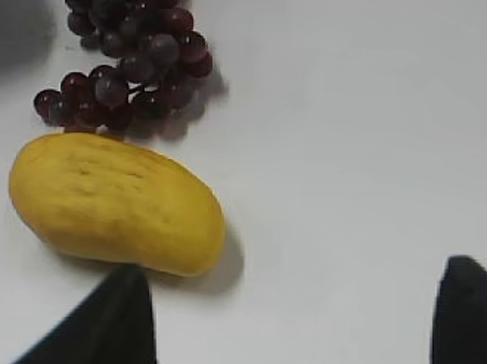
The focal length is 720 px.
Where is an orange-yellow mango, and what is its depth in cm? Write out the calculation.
Location: (114, 201)
Edge pixels: (9, 182), (225, 221)
Apparent span = √((225 - 9)² + (221 - 182)²) = 219 px
Actual span ≈ 10.7 cm
Depth = focal length · actual span / apparent span = 720 · 10.7 / 219 = 35.2 cm
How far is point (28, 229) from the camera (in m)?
0.383
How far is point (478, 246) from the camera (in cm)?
37.9
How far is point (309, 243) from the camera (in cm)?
38.1
